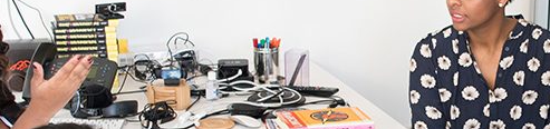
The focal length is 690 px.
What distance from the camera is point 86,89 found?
1.95 metres

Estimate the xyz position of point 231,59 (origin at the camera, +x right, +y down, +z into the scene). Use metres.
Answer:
(-0.18, -0.02, 2.78)

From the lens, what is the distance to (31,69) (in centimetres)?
202

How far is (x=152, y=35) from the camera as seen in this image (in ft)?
9.74

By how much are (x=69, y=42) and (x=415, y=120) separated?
4.09 feet

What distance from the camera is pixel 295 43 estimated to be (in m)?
3.10

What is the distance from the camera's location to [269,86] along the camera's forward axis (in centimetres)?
228

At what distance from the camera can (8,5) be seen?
9.23 ft

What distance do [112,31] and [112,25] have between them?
0.02 metres

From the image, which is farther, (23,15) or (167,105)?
(23,15)

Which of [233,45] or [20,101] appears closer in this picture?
[20,101]

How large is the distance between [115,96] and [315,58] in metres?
1.18

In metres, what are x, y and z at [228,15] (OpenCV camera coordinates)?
(-0.21, -0.22, 3.02)

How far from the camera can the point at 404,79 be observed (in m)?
3.26

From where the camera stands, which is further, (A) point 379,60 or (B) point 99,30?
(A) point 379,60

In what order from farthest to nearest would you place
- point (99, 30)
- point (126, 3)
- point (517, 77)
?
point (126, 3), point (99, 30), point (517, 77)

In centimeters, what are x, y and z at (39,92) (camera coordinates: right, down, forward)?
(-56, 7, 160)

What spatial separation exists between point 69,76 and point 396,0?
183 centimetres

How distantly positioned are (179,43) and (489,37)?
4.81 ft

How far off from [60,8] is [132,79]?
569 mm

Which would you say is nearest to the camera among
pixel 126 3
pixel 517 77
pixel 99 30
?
pixel 517 77

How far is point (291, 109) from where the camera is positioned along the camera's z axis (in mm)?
2018

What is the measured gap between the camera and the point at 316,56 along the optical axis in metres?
3.14
